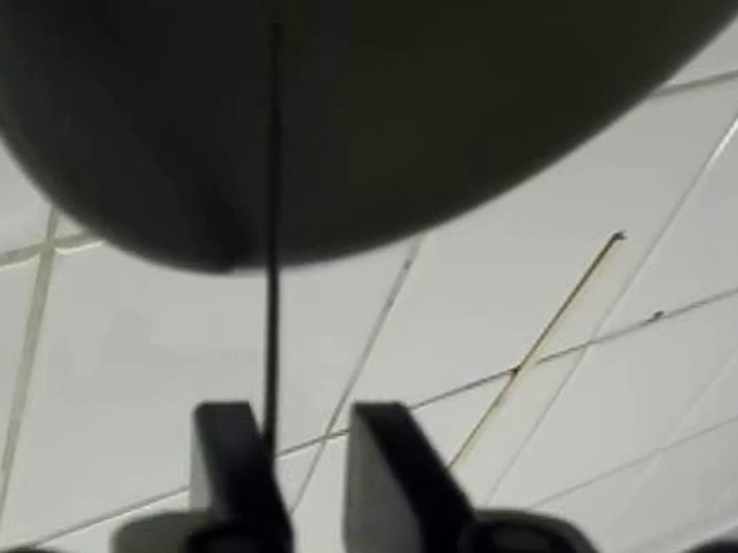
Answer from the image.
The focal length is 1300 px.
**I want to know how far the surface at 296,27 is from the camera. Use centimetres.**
21.2 centimetres

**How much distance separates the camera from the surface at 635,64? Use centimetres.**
20.5 centimetres

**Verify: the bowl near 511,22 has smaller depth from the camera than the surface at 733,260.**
yes

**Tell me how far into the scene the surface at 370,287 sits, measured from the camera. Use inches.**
13.6 inches

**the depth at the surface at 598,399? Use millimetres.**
501 millimetres

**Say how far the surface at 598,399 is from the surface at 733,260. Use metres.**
0.067 metres

